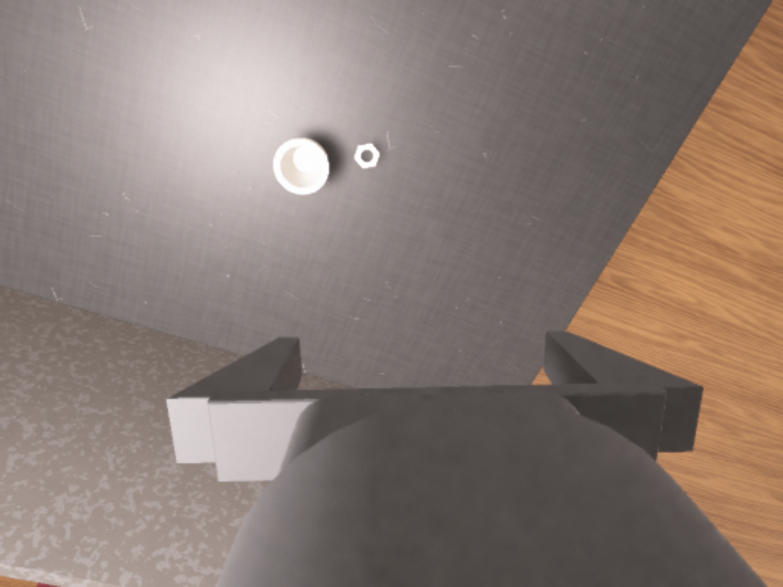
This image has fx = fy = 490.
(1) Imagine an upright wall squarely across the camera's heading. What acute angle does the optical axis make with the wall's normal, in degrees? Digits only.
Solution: 63
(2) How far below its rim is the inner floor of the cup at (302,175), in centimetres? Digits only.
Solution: 3.4
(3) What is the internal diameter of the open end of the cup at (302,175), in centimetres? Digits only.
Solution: 3.6
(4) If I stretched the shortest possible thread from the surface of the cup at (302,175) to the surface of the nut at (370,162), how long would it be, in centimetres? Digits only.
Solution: 2.4
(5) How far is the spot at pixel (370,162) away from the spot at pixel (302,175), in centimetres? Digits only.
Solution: 6.3
